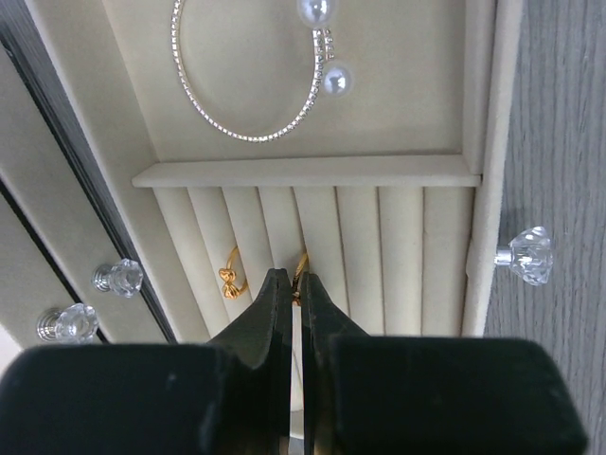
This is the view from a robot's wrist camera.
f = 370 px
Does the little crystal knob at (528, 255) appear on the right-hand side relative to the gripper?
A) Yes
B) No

A) Yes

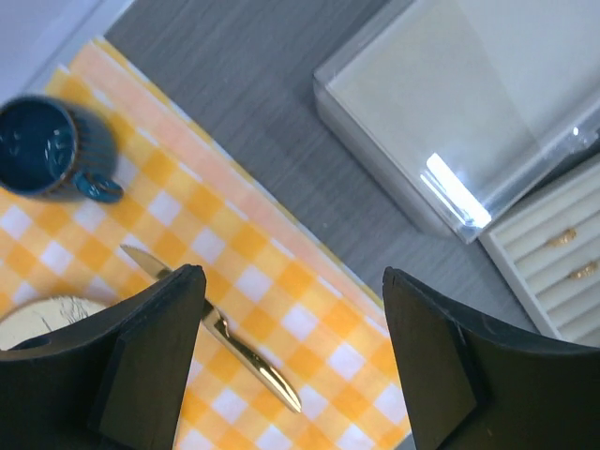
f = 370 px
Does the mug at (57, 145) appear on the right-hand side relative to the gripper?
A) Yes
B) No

B) No

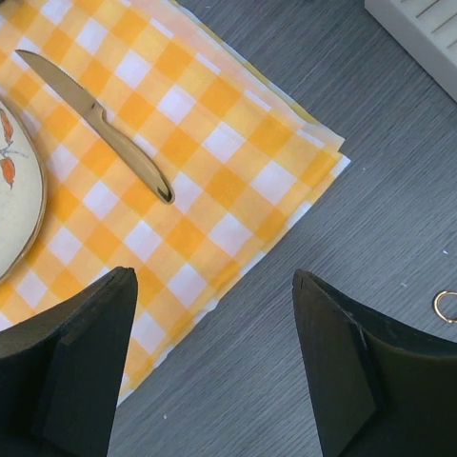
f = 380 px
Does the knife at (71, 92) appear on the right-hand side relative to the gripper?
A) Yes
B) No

B) No

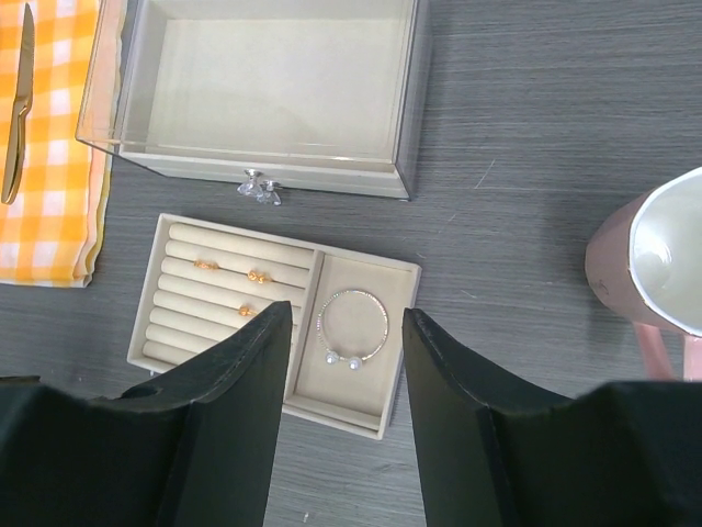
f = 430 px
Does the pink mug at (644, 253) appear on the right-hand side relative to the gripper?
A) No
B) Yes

B) Yes

